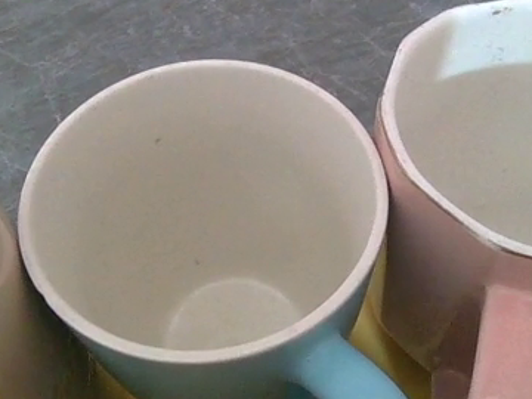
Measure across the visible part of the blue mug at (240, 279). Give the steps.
True size ≈ 6.5 cm
Edge pixels: (58, 314), (379, 253)
Size in the image = sqrt((379 - 58)^2 + (314 - 253)^2) = 327 px
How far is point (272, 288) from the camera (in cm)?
21.7
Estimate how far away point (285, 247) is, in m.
0.199
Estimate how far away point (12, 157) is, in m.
0.277
